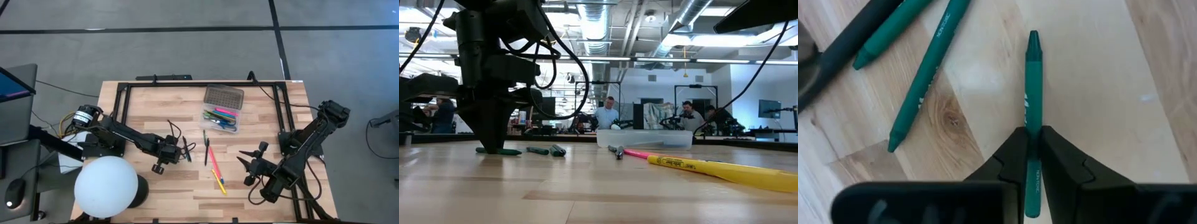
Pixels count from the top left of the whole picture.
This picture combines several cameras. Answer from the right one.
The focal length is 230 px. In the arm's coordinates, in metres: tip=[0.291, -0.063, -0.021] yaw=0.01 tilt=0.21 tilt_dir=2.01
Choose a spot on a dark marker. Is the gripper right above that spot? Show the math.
Dark marker: pixel (865, 20)
Spot straight below the gripper: (1035, 139)
Offset right in the picture ≈ -0.070 m
Offset up in the picture ≈ 0.054 m
Picture right, in the arm's axes = (cos(yaw), sin(yaw)) = (cos(0.01), sin(0.01)) = (1.000, 0.010)
Picture up, in the arm's axes = (-sin(yaw), cos(yaw)) = (-0.010, 1.000)
Move = offset right × picture right + offset up × picture up = -0.070 × (1.000, 0.010) + 0.054 × (-0.010, 1.000) = (-0.071, 0.053) m
Goal = tip + move = (0.291, -0.063) + (-0.071, 0.053) = (0.220, -0.010) m
Length of the move = √((-0.071)² + 0.053²) = 0.089 m
Lined up (within 0.02 m)? 0.089 ≥ 0.02, so no
